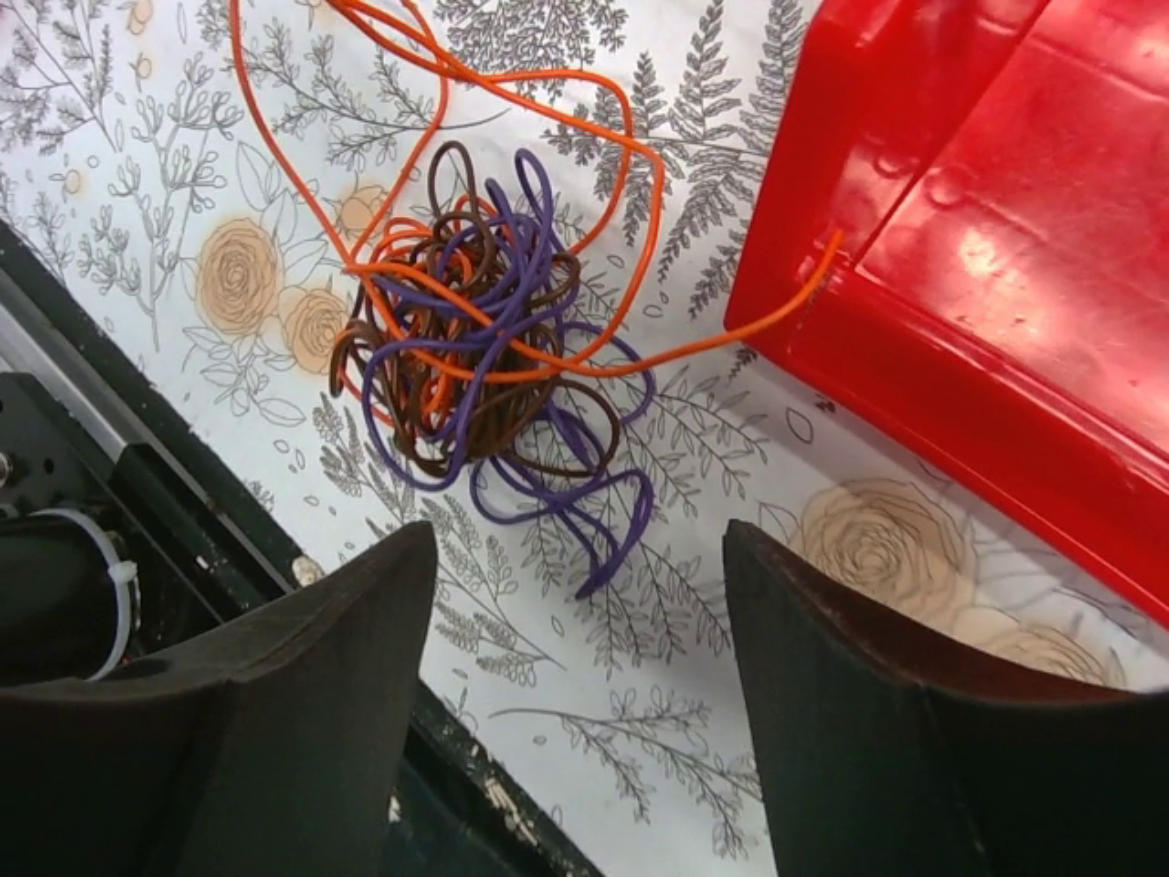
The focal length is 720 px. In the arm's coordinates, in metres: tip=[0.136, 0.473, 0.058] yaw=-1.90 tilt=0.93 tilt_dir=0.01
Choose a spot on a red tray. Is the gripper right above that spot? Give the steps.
Red tray: at (979, 141)
Spot straight below the gripper: (644, 519)
Error right in the picture ≈ 0.076 m
Error up in the picture ≈ 0.083 m
Picture right, in the arm's axes = (cos(yaw), sin(yaw)) = (cos(-1.90), sin(-1.90)) = (-0.323, -0.946)
Picture up, in the arm's axes = (-sin(yaw), cos(yaw)) = (0.946, -0.323)
Move = error right × picture right + error up × picture up = 0.076 × (-0.323, -0.946) + 0.083 × (0.946, -0.323) = (0.054, -0.099) m
Goal = tip + move = (0.136, 0.473) + (0.054, -0.099) = (0.190, 0.374) m
Length of the move = √(0.054² + (-0.099)²) = 0.113 m
Lined up (within 0.02 m)? 0.113 ≥ 0.02, so no
